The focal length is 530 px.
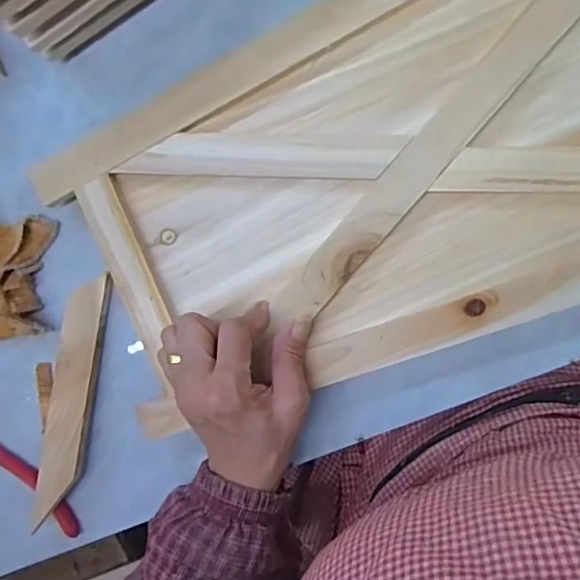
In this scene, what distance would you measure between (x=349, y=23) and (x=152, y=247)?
196 millimetres

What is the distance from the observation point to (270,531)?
0.330 metres

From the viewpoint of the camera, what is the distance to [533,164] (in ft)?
1.055

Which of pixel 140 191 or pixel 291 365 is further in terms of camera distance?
pixel 140 191

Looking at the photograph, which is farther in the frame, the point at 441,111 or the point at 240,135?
the point at 240,135

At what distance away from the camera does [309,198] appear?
35.7 centimetres

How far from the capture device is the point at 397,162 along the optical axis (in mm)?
338

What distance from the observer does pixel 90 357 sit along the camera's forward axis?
1.309 ft

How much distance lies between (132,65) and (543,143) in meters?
0.283

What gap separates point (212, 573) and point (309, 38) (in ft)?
1.088

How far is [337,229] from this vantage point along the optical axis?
34.7 cm

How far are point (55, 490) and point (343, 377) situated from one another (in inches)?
9.00

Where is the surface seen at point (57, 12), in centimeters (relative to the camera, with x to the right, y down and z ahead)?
(-14.3, -17.1, 35.3)

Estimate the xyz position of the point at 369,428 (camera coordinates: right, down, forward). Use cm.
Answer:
(5.7, 9.8, 36.9)

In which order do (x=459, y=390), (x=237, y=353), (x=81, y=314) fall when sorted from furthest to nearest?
1. (x=81, y=314)
2. (x=459, y=390)
3. (x=237, y=353)

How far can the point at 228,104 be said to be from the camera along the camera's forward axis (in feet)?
1.184

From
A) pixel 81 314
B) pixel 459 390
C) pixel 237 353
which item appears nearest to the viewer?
pixel 237 353

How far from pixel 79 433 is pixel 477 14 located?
390mm

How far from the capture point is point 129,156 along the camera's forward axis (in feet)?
1.238

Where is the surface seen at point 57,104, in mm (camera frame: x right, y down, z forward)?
(-167, -134, 411)

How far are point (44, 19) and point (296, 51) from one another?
157 millimetres

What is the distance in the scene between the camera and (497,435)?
0.332 m

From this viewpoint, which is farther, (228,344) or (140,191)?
(140,191)
